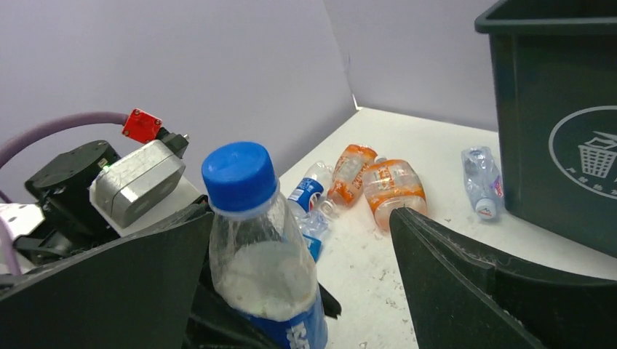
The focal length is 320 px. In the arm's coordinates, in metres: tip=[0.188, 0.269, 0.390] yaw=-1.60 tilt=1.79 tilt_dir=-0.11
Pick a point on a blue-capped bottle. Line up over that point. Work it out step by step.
Blue-capped bottle: pixel (262, 263)
Spot straight below the gripper: (299, 212)
Gap right in the image ≈ -0.027 m
Gap up in the image ≈ -0.010 m
Image right, in the arm's axes = (cos(yaw), sin(yaw)) = (cos(-1.60), sin(-1.60)) = (-0.029, -1.000)
Image up, in the arm's axes = (-sin(yaw), cos(yaw)) = (1.000, -0.029)
Move = gap right × image right + gap up × image up = -0.027 × (-0.029, -1.000) + (-0.010) × (1.000, -0.029) = (-0.009, 0.027) m
Target = tip + move = (0.188, 0.269) + (-0.009, 0.027) = (0.179, 0.296) m
Length of the move = √((-0.009)² + 0.027²) = 0.028 m
Lined up already (within 0.02 m)? 0.028 ≥ 0.02, so no
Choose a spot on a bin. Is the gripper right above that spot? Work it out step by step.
Bin: pixel (551, 36)
Spot straight below the gripper: (299, 212)
Gap right in the image ≈ 0.245 m
Gap up in the image ≈ 0.224 m
Image right, in the arm's axes = (cos(yaw), sin(yaw)) = (cos(-1.60), sin(-1.60)) = (-0.029, -1.000)
Image up, in the arm's axes = (-sin(yaw), cos(yaw)) = (1.000, -0.029)
Move = gap right × image right + gap up × image up = 0.245 × (-0.029, -1.000) + 0.224 × (1.000, -0.029) = (0.217, -0.251) m
Target = tip + move = (0.188, 0.269) + (0.217, -0.251) = (0.405, 0.018) m
Length of the move = √(0.217² + (-0.251)²) = 0.332 m
Lined up (within 0.02 m)? 0.332 ≥ 0.02, so no
